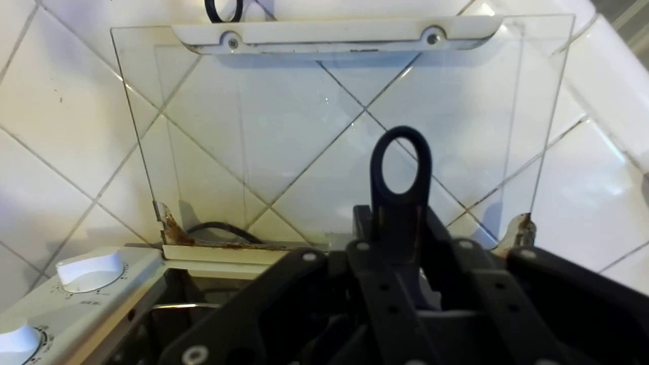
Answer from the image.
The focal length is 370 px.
Question: the depth at the surface at column 167, row 160?
Answer: 29.7 centimetres

Question: Looking at this photo, is the surface at column 475, row 196 farther from the camera than the surface at column 486, row 35?
Answer: Yes

Question: Identify the one closer to the camera: the surface at column 429, row 98 or the surface at column 478, row 40.
Answer: The surface at column 478, row 40

Question: Out of the surface at column 426, row 212 and the surface at column 331, row 190, which one is the farther away?
Answer: The surface at column 331, row 190

Question: how far apart the surface at column 475, row 196 and the surface at column 478, row 40
Answer: 11.3 centimetres

Question: Based on this photo, what's the distance between the surface at column 426, row 212 and the surface at column 429, row 98?
Answer: 12.3 centimetres

